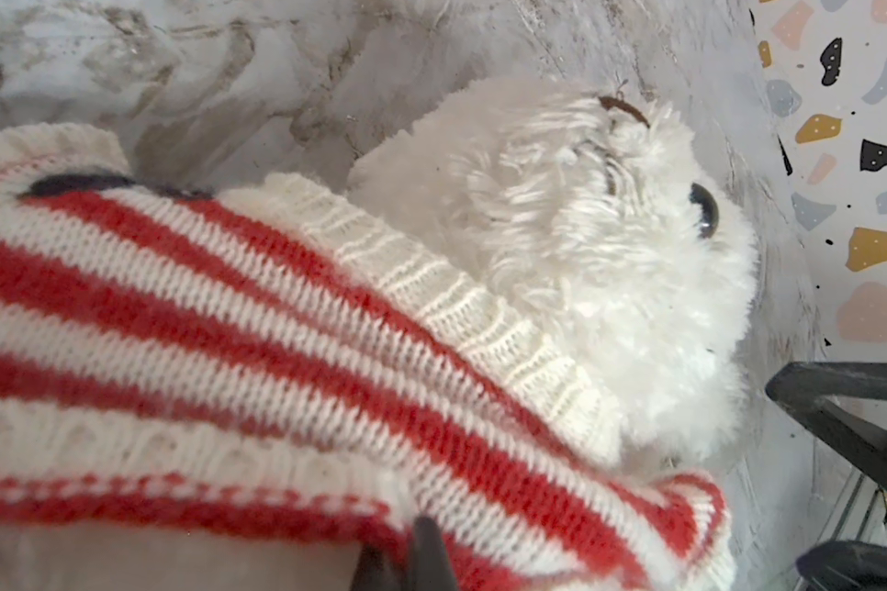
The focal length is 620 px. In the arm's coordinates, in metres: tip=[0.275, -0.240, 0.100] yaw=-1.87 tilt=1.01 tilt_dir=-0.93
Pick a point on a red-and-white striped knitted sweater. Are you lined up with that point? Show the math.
Red-and-white striped knitted sweater: pixel (237, 366)
Where the gripper would land if it went straight down: (150, 505)
Offset right in the picture: about -0.021 m (measured parallel to the ground, though from here the point appears right of the landing spot)
Offset up in the picture: about 0.028 m
Picture right, in the arm's axes = (cos(yaw), sin(yaw)) = (cos(-1.87), sin(-1.87)) = (-0.295, -0.956)
Picture up, in the arm's axes = (-sin(yaw), cos(yaw)) = (0.956, -0.295)
Move = offset right * picture right + offset up * picture up = -0.021 * (-0.295, -0.956) + 0.028 * (0.956, -0.295) = (0.033, 0.012) m
Goal = tip + move = (0.275, -0.240) + (0.033, 0.012) = (0.308, -0.228) m
Length of the move = sqrt(0.033^2 + 0.012^2) = 0.035 m
Lined up (within 0.02 m)? 0.035 >= 0.02, so no
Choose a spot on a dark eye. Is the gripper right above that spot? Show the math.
Dark eye: pixel (701, 197)
Where the gripper would land if it went straight down: (150, 505)
Offset right in the picture: about 0.090 m
Offset up in the picture: about 0.069 m
Picture right, in the arm's axes = (cos(yaw), sin(yaw)) = (cos(-1.87), sin(-1.87)) = (-0.295, -0.956)
Picture up, in the arm's axes = (-sin(yaw), cos(yaw)) = (0.956, -0.295)
Move = offset right * picture right + offset up * picture up = 0.090 * (-0.295, -0.956) + 0.069 * (0.956, -0.295) = (0.039, -0.106) m
Goal = tip + move = (0.275, -0.240) + (0.039, -0.106) = (0.314, -0.346) m
Length of the move = sqrt(0.039^2 + (-0.106)^2) = 0.113 m
Lined up (within 0.02 m)? 0.113 >= 0.02, so no
